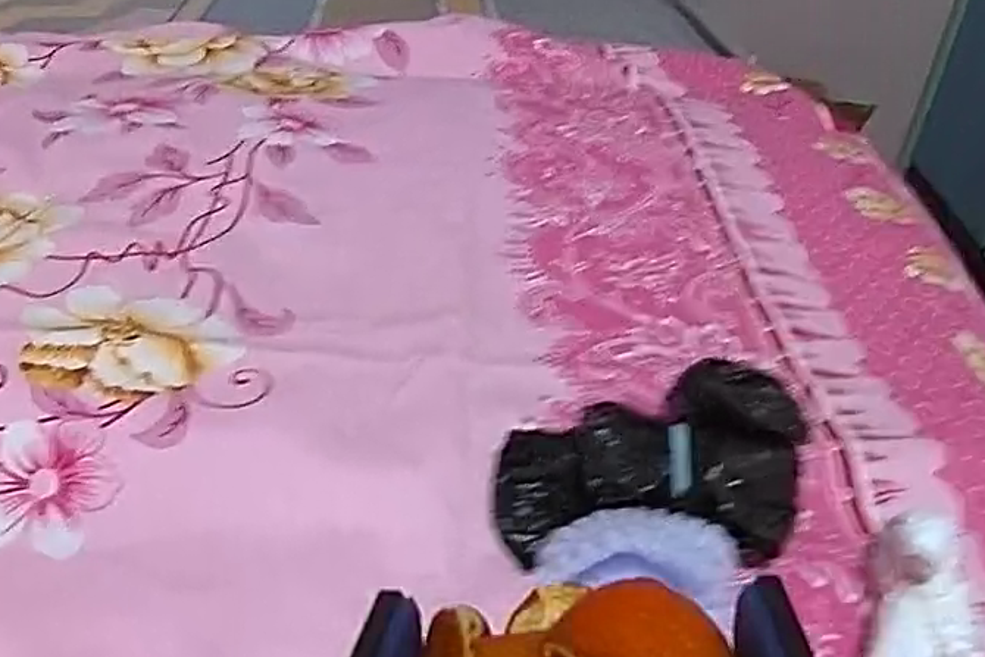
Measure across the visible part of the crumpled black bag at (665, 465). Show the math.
True size: about 11.1 cm
Opposite edges: (496, 465), (799, 465)
Apparent size = 799 - 496 = 303 px
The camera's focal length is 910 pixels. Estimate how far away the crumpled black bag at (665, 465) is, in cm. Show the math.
Depth = focal length * true size / apparent size = 910 * 11.1 / 303 = 33.3 cm
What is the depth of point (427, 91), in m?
0.61
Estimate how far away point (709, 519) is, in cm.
31.4
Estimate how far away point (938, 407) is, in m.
0.43
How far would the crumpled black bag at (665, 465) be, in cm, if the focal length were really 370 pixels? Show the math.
Depth = focal length * true size / apparent size = 370 * 11.1 / 303 = 13.6 cm
